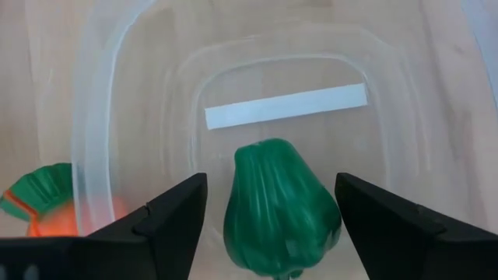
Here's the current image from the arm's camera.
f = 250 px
(1) Work out where to send the fingers, relative to themselves, to reach the carrot seen at [47, 206].
Solution: The fingertips will meet the carrot seen at [47, 206] after a gripper-frame move of 104 mm to the left, 12 mm down and 1 mm forward.
(2) Report the depth value at the green pepper seen at [280, 206].
Solution: In this image, the depth of the green pepper seen at [280, 206] is roughly 92 mm.
